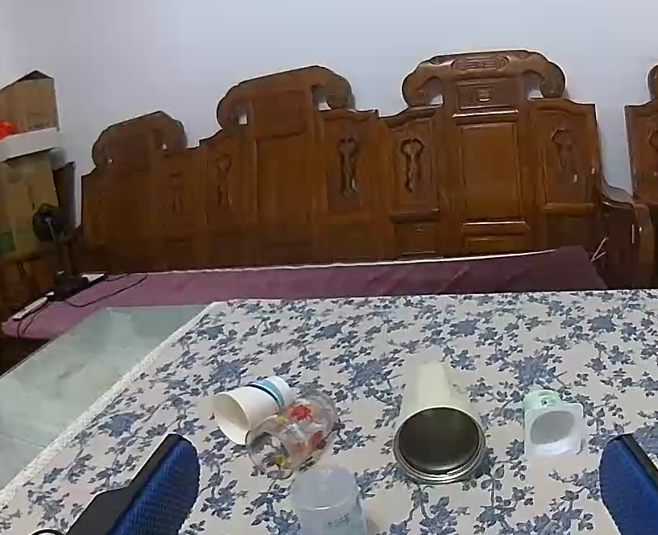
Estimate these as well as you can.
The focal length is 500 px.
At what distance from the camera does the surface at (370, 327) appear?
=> 85.8 cm
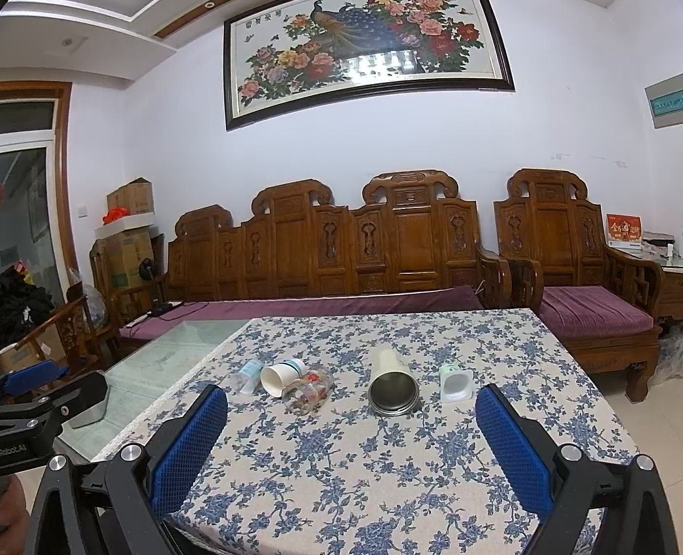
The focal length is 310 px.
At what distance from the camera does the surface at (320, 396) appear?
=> 56.2 cm
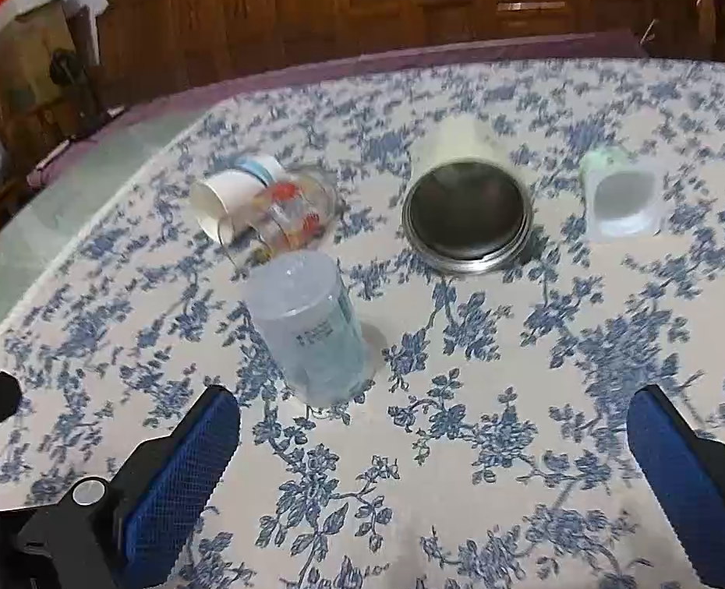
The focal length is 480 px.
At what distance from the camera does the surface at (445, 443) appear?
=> 25.5 cm
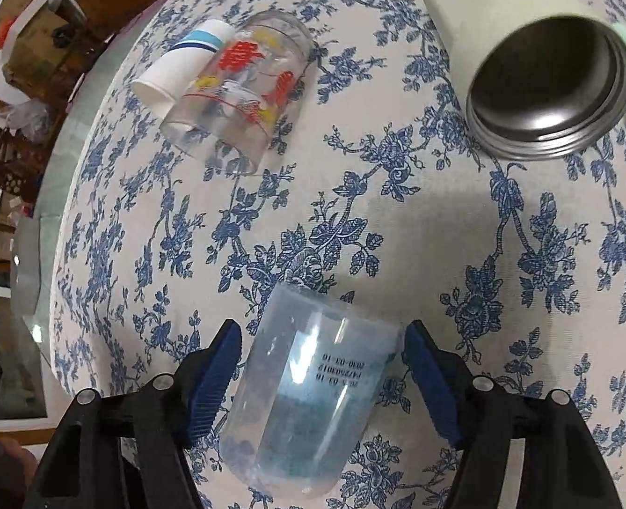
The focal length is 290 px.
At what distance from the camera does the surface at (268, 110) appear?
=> 14.7 cm
